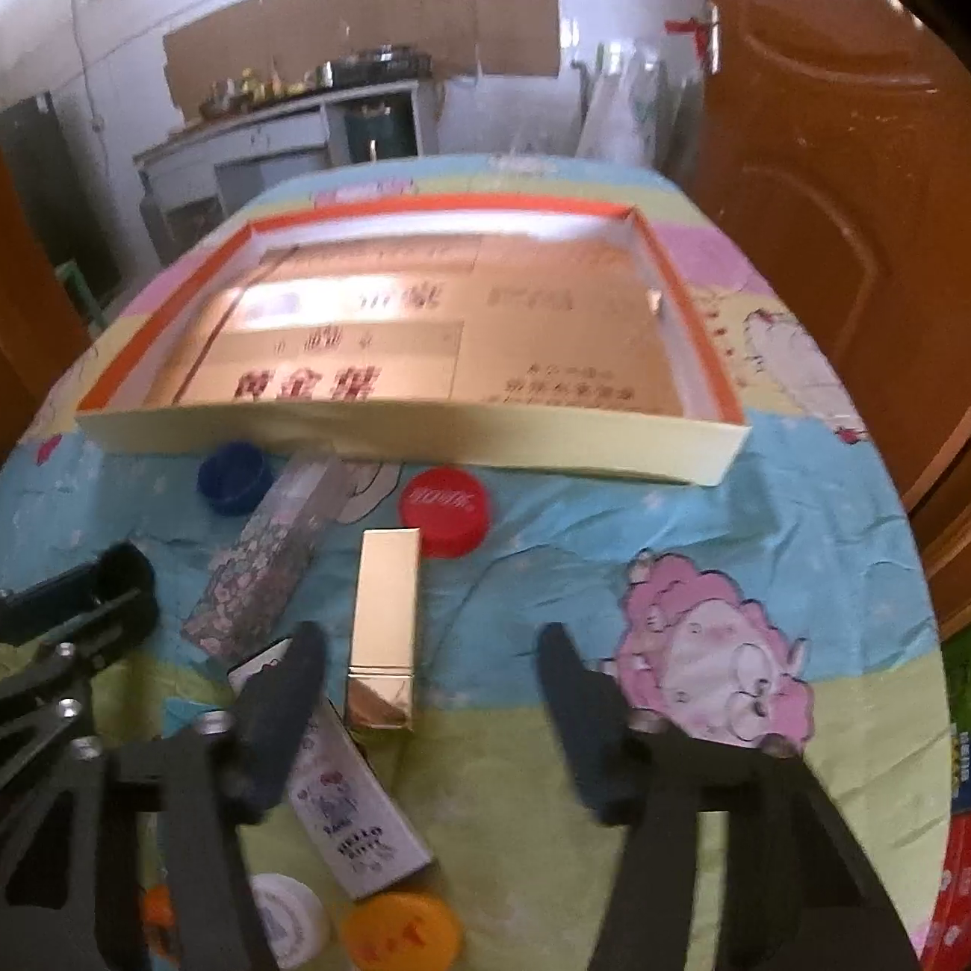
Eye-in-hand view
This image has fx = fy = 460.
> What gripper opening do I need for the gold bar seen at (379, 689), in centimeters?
1.7
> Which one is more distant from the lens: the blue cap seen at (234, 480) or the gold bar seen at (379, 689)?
blue cap
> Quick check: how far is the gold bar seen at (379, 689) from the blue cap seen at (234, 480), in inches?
4.1
